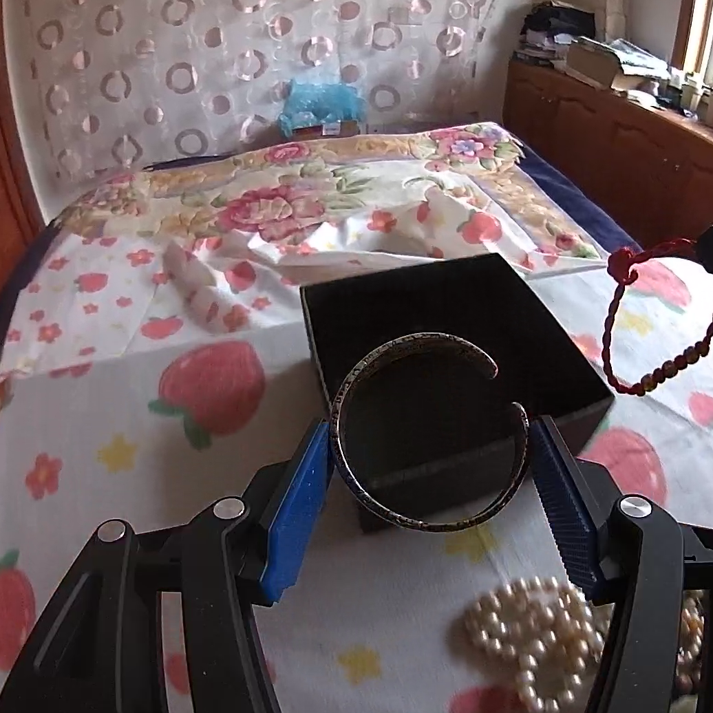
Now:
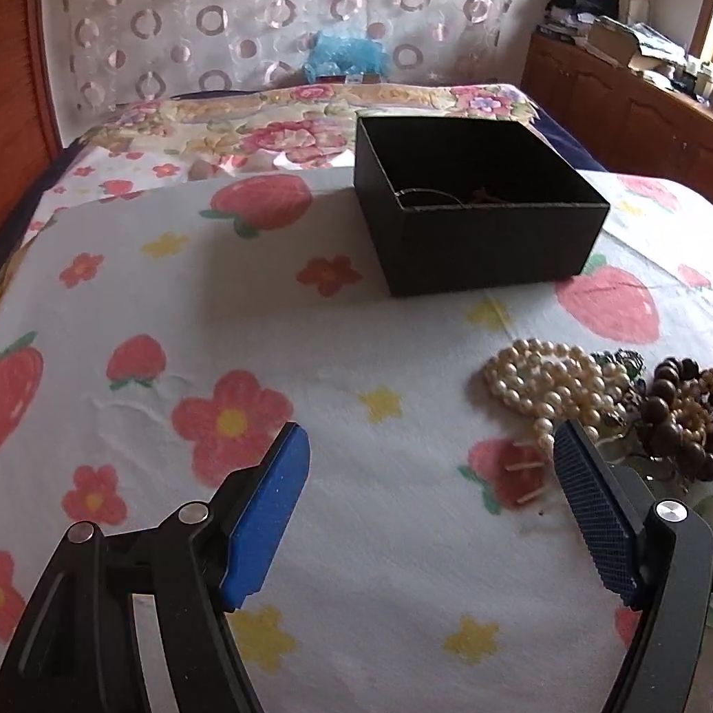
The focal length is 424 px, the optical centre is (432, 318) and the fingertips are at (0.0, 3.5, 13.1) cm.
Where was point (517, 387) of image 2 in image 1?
[499, 636]
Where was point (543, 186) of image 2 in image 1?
[532, 359]
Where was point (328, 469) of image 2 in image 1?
out of view
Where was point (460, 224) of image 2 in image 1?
[430, 478]
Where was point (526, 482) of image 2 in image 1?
out of view
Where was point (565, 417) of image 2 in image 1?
[550, 659]
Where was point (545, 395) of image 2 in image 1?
[529, 643]
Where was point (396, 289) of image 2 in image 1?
[366, 523]
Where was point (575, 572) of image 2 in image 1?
out of view
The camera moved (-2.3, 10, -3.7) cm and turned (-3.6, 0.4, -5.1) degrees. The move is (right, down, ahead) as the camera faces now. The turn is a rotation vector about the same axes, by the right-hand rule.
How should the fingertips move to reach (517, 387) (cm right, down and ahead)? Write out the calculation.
Same point in image 1: (499, 636)
Lens distortion: too large to triangulate
Estimated depth ≈ 19.1 cm
Right of the camera = (x - centre x) · depth / focal length = (517 - 432) · 19.1 / 424 = 3.8 cm
Down from the camera = (y - centre y) · depth / focal length = (387 - 318) · 19.1 / 424 = 3.1 cm
From the fingertips = (right, down, depth) - fingertips = (3.8, 3.1, 19.1) - (0.0, 3.5, 13.1) = (3.8, -0.4, 6.0) cm
Between the fingers? no
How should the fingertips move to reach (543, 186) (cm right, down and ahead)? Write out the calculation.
Same point in image 1: (532, 359)
Lens distortion: small
With the camera's turn undone = (532, 359) rotated by (3.6, -0.4, 5.1) degrees = (526, 341)
Parallax in y = 341 - 186 = 155 px
Pixels from centre = 341 - 318 = 23 px
Depth = (focal length · move down - pixels from centre · move ahead) / parallax = (424 · 10 - 23 · (-3.7)) / 155 = (4240 - (-85.1)) / 155 = 4325.1 / 155 = 27.9 cm
Right of the camera ≈ 7.7 cm
Down from the camera ≈ -9.3 cm
From the fingertips = (right, down, depth) - fingertips = (7.7, -9.3, 27.9) - (0.0, 3.5, 13.1) = (7.7, -12.8, 14.8) cm
Between the fingers? no
